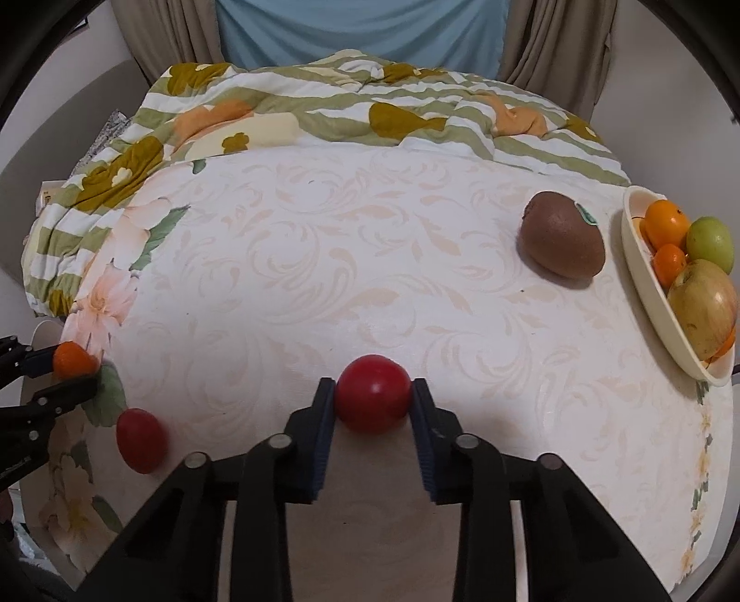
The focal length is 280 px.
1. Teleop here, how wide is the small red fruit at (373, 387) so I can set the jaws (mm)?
30 millimetres
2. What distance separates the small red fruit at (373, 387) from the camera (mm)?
104 millimetres
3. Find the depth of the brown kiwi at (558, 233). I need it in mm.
127 millimetres
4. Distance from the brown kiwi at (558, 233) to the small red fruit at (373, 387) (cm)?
12.8 centimetres
